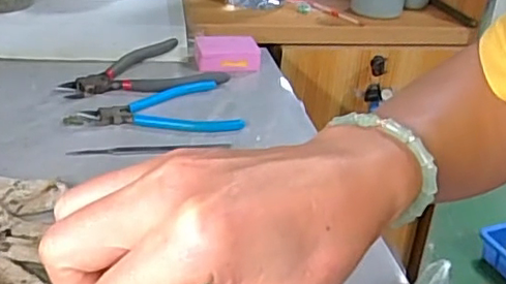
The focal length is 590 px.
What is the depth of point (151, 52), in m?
0.65
